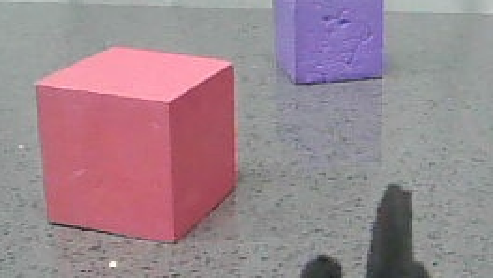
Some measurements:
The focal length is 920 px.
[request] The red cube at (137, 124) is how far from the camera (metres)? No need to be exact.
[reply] 0.36 metres
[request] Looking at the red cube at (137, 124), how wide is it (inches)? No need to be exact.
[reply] 3 inches
